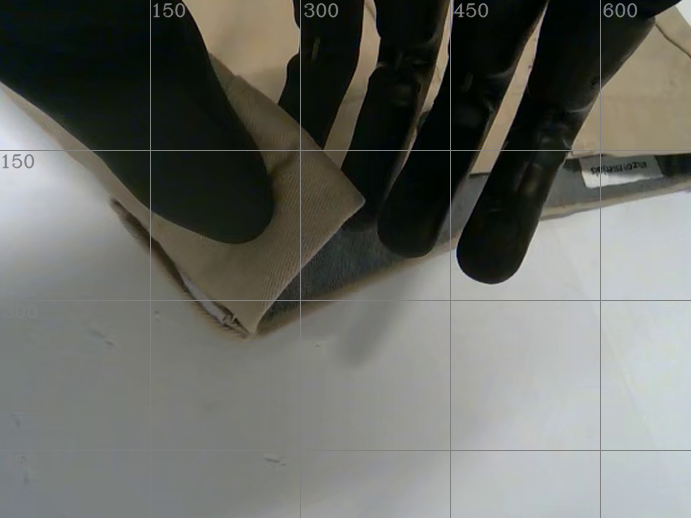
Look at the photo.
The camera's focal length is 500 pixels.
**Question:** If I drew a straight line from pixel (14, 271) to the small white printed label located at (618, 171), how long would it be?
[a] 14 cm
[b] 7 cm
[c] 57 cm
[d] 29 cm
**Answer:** [d]

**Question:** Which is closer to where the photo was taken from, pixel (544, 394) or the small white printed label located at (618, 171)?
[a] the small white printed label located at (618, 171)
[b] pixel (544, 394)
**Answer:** [b]

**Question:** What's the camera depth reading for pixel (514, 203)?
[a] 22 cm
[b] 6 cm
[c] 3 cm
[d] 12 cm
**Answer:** [d]

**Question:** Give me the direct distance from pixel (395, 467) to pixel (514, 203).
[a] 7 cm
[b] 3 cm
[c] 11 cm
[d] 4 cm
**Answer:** [c]

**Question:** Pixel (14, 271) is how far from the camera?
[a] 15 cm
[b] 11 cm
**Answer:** [a]

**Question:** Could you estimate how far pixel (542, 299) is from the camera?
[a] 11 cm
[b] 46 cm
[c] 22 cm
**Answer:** [c]

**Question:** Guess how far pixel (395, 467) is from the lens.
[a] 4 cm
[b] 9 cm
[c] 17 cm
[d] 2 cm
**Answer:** [c]

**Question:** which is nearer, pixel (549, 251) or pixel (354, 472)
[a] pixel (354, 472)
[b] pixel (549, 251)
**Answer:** [a]

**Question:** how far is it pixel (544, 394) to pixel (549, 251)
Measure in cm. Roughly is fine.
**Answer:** 7 cm

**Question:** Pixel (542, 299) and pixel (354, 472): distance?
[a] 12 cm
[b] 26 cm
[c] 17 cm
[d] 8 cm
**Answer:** [a]

